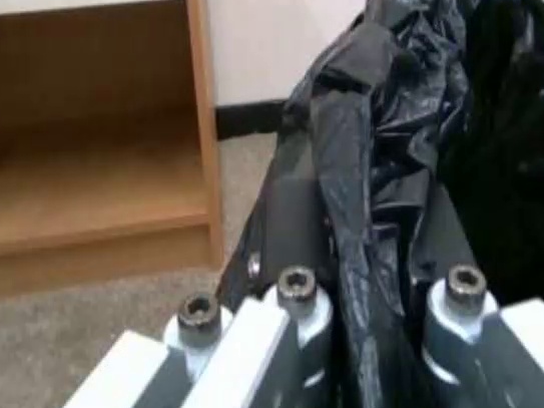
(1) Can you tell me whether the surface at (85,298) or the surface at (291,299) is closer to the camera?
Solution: The surface at (291,299).
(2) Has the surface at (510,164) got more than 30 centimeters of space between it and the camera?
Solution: No.
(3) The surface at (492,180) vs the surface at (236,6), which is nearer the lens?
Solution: The surface at (492,180).
